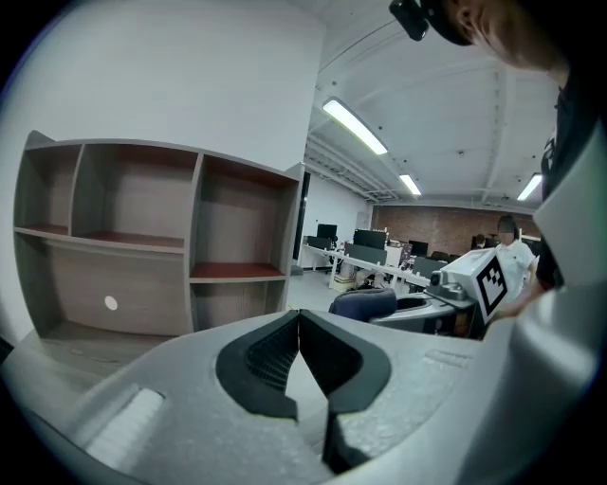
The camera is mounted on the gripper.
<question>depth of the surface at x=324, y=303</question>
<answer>approximately 2.27 m</answer>
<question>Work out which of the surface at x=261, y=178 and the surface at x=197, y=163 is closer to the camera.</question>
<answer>the surface at x=197, y=163</answer>
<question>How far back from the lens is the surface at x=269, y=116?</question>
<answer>approximately 0.43 m</answer>
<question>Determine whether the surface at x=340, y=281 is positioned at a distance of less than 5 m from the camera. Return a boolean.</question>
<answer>true</answer>
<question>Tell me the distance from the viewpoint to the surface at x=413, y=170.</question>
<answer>approximately 2.65 m</answer>
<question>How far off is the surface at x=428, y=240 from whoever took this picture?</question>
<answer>approximately 3.67 m</answer>
